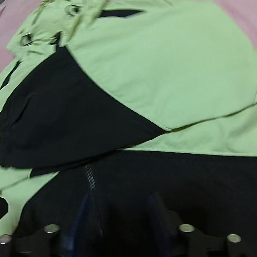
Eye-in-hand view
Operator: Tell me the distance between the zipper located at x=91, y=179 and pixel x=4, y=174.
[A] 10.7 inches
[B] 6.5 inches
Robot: B
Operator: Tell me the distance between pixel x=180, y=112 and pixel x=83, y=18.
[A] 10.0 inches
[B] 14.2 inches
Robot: A
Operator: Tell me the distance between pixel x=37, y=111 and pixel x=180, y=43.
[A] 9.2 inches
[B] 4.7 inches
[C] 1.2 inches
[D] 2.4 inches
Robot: A
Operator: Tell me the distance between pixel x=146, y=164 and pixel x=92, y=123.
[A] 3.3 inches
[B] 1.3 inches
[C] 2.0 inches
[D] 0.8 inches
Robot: A
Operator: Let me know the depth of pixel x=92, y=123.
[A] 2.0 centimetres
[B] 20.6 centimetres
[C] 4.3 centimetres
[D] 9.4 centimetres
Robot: B
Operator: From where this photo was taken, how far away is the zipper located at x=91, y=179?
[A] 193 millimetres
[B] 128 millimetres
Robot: A
